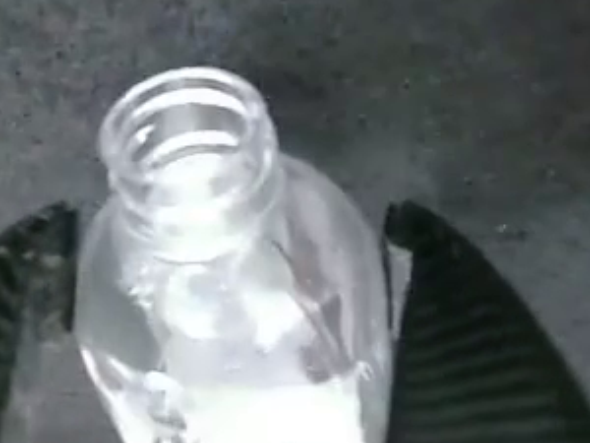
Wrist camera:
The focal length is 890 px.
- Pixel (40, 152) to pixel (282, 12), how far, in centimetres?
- 4.8 centimetres.
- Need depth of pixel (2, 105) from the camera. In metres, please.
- 0.130 metres.
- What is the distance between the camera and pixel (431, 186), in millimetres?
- 134 millimetres.
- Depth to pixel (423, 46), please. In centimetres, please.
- 11.6 centimetres.
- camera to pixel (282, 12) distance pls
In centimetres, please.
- 11.3 centimetres.
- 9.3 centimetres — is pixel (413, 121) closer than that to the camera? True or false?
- False.
